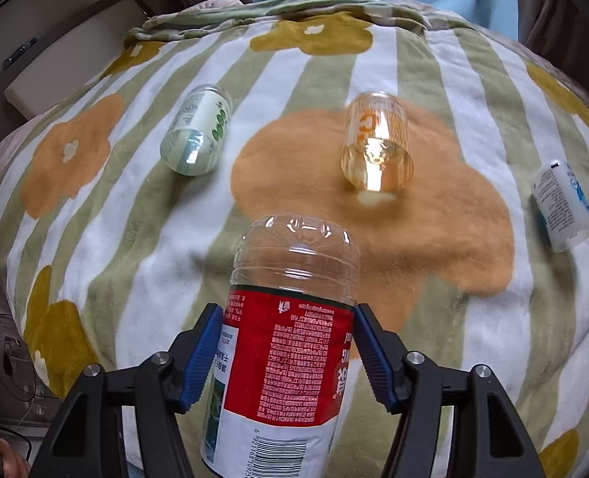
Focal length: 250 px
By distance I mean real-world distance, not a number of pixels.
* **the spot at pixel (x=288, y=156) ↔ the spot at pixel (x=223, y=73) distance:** 25.3 cm.
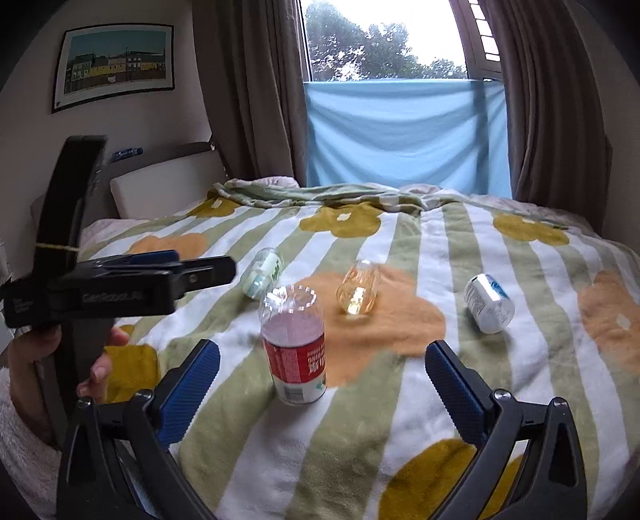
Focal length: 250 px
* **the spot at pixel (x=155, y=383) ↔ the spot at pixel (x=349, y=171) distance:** 122.4 cm.
